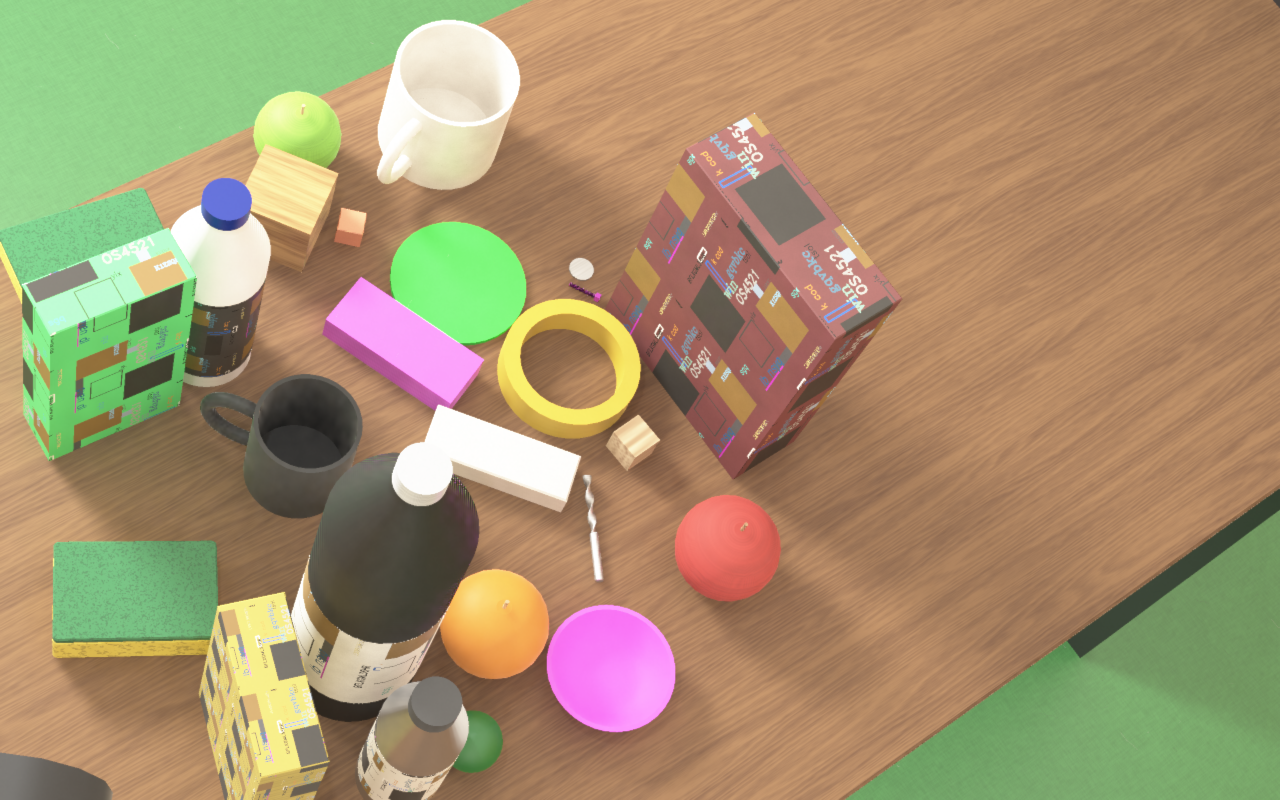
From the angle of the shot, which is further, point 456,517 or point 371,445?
point 371,445

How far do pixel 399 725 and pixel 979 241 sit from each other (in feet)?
2.182

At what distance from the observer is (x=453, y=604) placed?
136.4 cm

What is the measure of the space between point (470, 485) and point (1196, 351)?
0.603 metres

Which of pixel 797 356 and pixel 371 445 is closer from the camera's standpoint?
pixel 797 356

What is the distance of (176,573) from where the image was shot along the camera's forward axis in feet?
4.402

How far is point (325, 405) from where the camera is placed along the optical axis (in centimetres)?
140.7

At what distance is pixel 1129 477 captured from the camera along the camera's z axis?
1599 mm

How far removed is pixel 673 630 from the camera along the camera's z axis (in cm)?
145.0

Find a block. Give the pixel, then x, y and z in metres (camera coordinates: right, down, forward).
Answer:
[402, 346], at (-0.165, -0.037, 1.466)

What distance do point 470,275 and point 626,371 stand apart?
5.33 inches

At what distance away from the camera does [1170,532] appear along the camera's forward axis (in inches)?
62.47

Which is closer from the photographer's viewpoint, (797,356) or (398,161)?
(797,356)

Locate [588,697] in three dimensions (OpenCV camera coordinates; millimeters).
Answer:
(-34, 199, 1409)

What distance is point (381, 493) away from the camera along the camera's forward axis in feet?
3.722

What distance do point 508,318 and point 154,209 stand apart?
259mm

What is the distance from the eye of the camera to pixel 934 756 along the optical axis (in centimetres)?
245.7

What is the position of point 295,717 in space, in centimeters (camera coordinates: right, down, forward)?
(-19.4, 17.9, 118.8)
